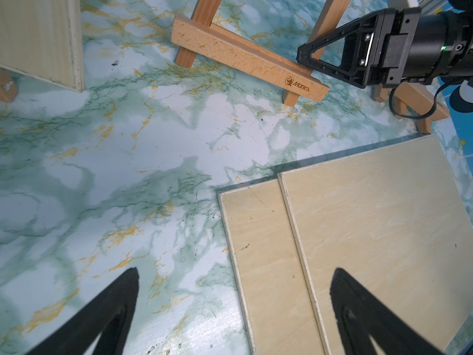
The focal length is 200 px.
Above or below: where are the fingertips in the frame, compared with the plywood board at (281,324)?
above
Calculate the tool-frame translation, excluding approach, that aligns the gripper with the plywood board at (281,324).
right by 55 mm, then down by 153 mm
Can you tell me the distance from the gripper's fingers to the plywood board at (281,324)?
172 mm
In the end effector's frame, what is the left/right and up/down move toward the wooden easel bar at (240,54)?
right by 11 mm, then up by 92 mm
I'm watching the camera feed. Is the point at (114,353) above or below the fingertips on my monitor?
below
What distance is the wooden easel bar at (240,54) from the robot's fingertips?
212 mm
